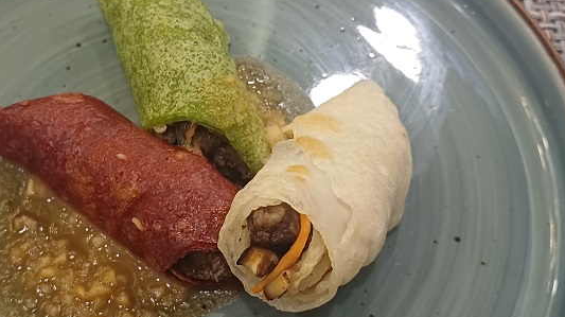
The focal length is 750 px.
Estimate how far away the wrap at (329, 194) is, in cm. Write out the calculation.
Endpoints: (395, 105), (254, 295)
True span ≈ 6.4 cm
Span in pixels = sqrt((395 - 254)^2 + (295 - 105)^2) = 237 px
Distance = focal length * true span / span in pixels = 750 * 6.4 / 237 = 20.3 cm
